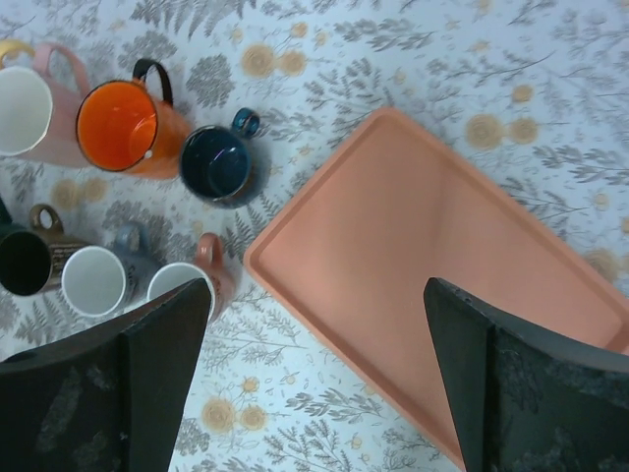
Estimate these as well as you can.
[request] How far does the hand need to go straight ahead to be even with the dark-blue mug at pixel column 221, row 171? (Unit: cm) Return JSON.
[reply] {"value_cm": 26}
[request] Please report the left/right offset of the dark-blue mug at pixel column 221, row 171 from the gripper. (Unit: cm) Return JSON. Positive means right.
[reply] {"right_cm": -11}
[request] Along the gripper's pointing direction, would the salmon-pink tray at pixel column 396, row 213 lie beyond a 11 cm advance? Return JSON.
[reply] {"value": true}
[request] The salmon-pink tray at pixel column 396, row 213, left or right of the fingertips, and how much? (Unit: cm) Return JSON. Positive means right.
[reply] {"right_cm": 8}
